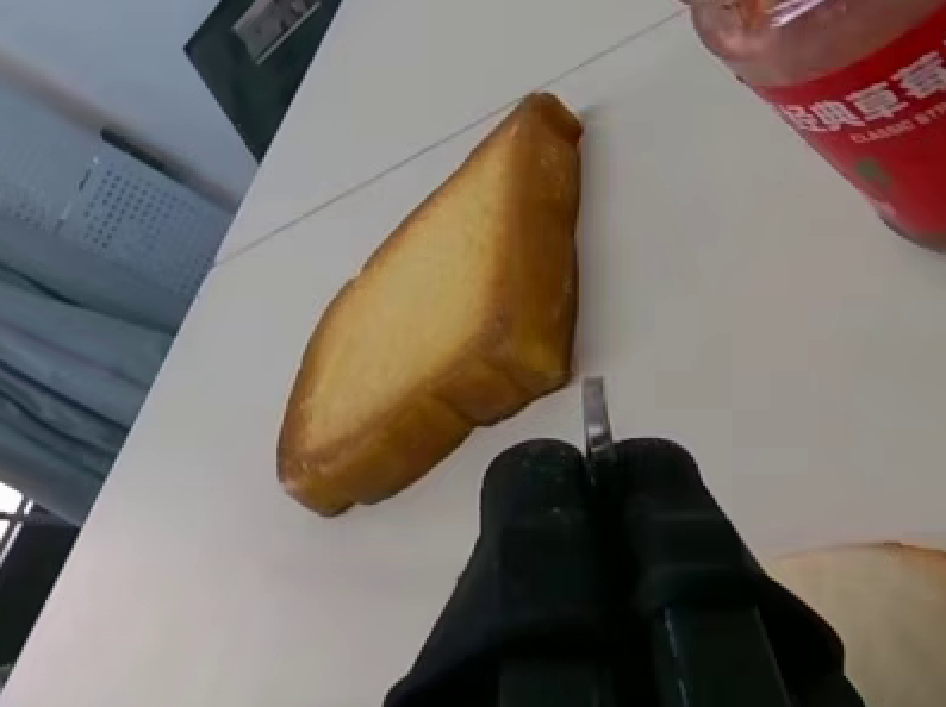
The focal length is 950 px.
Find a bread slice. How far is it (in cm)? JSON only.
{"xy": [446, 336], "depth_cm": 26.2}
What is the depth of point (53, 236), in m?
1.378
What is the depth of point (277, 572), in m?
0.334
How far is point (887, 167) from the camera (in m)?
0.145
